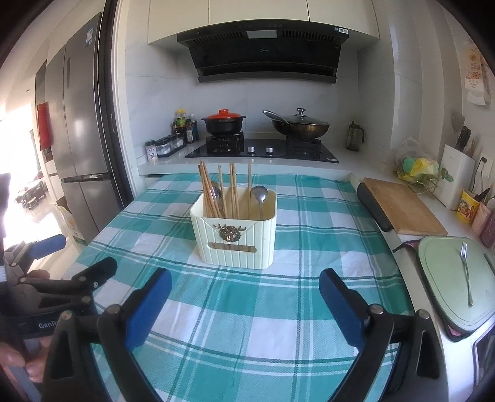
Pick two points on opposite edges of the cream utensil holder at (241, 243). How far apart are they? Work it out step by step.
Real size ≈ 15.3 cm
Edges: (192, 224), (275, 230)
Size in the image = √((275 - 192)² + (230 - 224)²) = 83 px
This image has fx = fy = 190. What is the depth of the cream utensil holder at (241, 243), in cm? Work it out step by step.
Depth = focal length × real size / size in the image = 190 × 15.3 / 83 = 35.0 cm
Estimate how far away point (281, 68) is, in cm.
88.4
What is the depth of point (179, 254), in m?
0.427
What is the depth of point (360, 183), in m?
0.590
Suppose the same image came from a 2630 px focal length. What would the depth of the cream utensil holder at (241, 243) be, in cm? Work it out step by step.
Depth = focal length × real size / size in the image = 2630 × 15.3 / 83 = 484.8 cm
